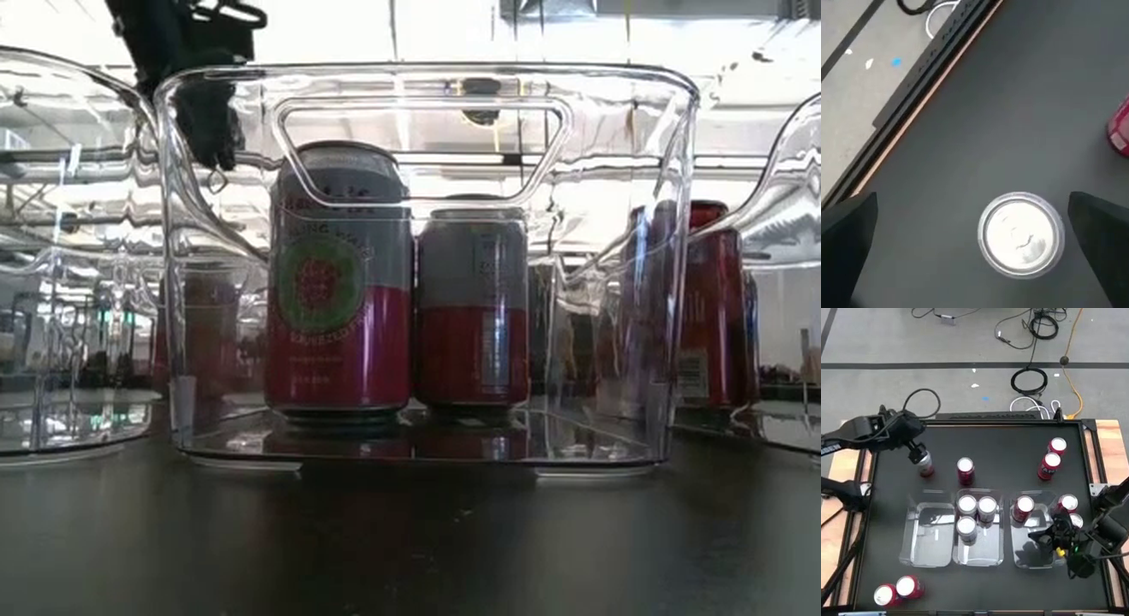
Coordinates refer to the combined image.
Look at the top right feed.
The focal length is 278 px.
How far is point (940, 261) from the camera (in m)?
0.336
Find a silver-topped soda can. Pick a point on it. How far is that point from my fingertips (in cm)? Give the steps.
Where the fingertips would meet: at (978, 204), depth ~ 11.0 cm
Silver-topped soda can: at (1020, 233), depth ~ 19.8 cm
Ahead = object depth - fingertip depth = 19.8 - 11.0 = 8.8 cm
Right of the fingertips ~ 3.9 cm
Down from the fingertips ~ 3.6 cm
Straight-line distance = sqrt(ahead**2 + right**2 + down**2) = sqrt(8.8**2 + 3.9**2 + 3.6**2) = 10.3 cm
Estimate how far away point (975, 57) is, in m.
0.378
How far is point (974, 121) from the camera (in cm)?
36.0
